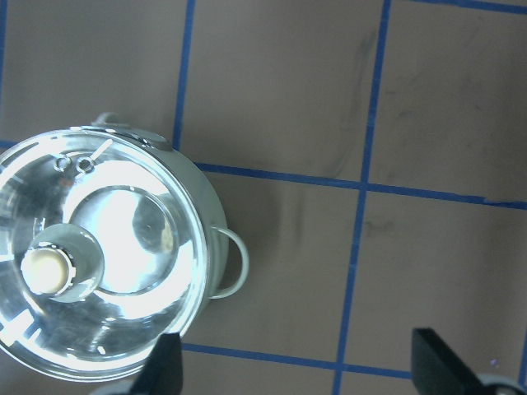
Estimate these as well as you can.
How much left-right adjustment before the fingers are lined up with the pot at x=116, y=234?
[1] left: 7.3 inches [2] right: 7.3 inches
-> 1
